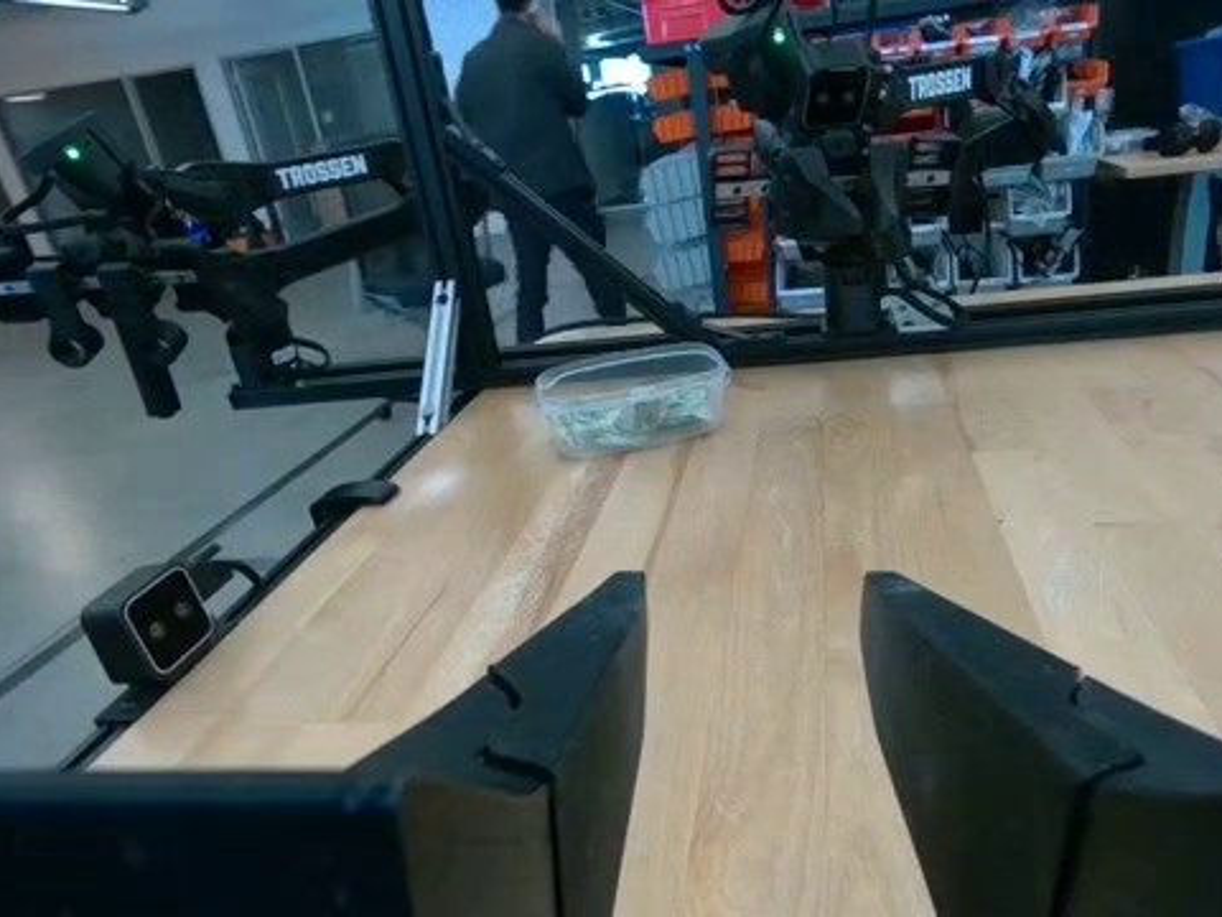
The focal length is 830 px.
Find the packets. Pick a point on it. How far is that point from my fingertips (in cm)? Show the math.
Where the fingertips would meet: at (751, 604), depth ≈ 10.9 cm
Packets: at (635, 403), depth ≈ 61.9 cm
Forward = object depth - fingertip depth = 61.9 - 10.9 = 51.0 cm
Right of the fingertips ≈ -3.8 cm
Down from the fingertips ≈ -6.4 cm
Distance = √(forward² + right² + down²) = √(51.0² + (-3.8)² + (-6.4)²) = 51.5 cm
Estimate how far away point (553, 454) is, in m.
0.623
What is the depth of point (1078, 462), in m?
0.493
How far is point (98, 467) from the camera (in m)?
3.302
